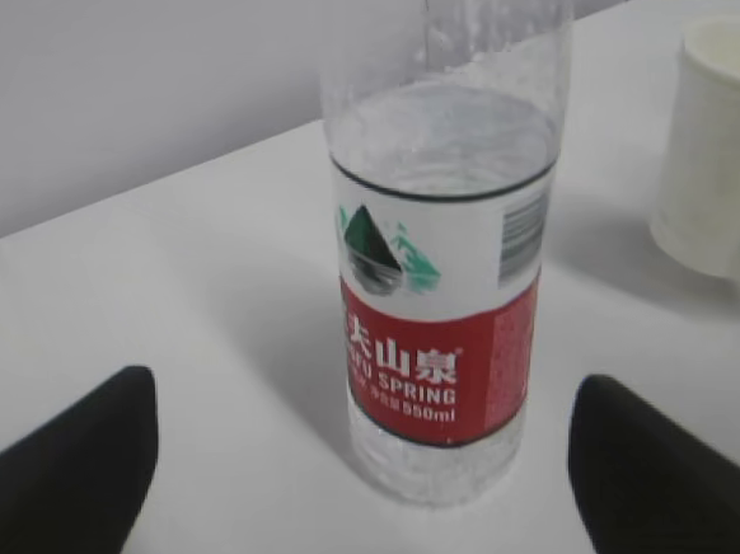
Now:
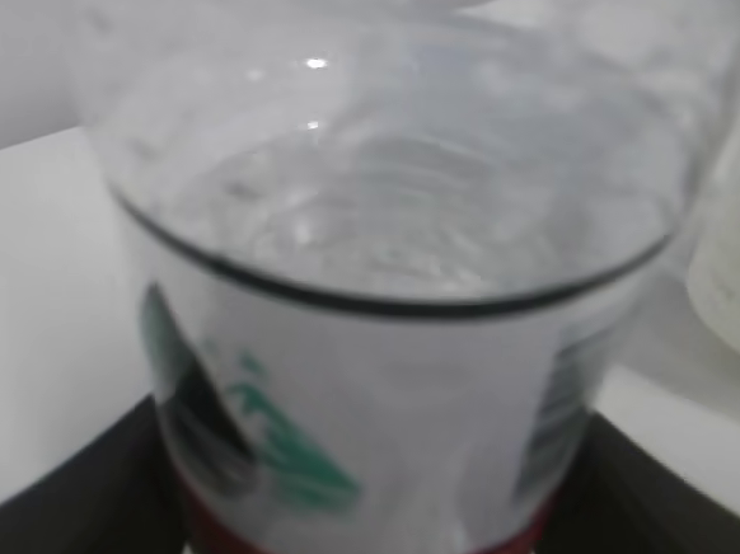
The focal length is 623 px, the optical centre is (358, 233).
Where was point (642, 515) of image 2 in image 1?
on the gripper
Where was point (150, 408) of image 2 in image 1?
on the gripper
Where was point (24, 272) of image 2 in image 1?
[211, 253]
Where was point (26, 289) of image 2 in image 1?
[214, 263]
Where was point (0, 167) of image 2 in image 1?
[179, 187]
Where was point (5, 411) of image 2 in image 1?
[218, 330]
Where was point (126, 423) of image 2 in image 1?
on the gripper
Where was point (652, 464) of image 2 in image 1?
on the gripper
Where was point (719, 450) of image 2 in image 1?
[681, 349]
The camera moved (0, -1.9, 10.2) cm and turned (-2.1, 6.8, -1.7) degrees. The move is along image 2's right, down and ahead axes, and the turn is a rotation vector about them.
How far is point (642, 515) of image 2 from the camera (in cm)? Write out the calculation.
Same point in image 1: it moves with the camera, so can't triangulate
Depth ≈ 7.5 cm
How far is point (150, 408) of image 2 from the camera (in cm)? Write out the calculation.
Same point in image 1: it moves with the camera, so can't triangulate
Depth ≈ 10.0 cm
